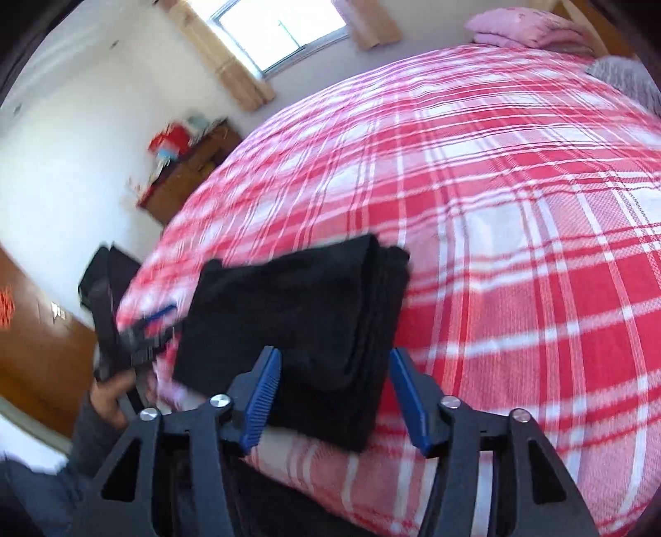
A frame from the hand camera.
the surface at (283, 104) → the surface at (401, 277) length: 255.8 centimetres
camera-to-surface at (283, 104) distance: 197.5 centimetres
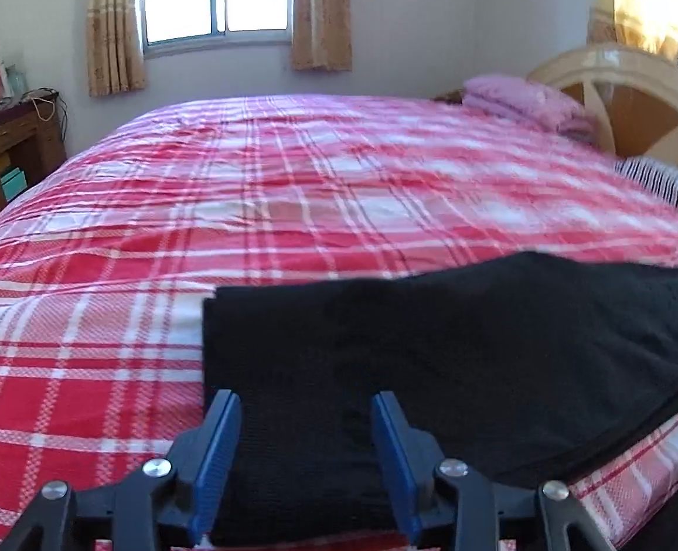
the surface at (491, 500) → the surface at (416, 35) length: 263.9 centimetres
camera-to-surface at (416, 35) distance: 201.5 centimetres
